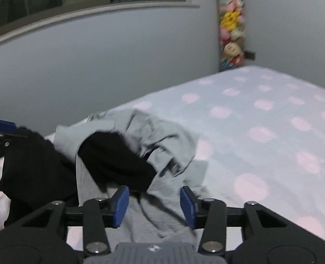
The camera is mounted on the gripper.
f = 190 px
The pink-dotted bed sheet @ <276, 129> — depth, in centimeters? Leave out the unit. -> 47
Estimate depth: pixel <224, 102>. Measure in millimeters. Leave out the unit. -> 622
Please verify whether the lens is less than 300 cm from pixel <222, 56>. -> yes
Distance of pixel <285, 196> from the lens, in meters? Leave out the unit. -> 0.30
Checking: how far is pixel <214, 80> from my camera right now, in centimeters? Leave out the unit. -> 80
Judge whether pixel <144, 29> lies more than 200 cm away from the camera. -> no
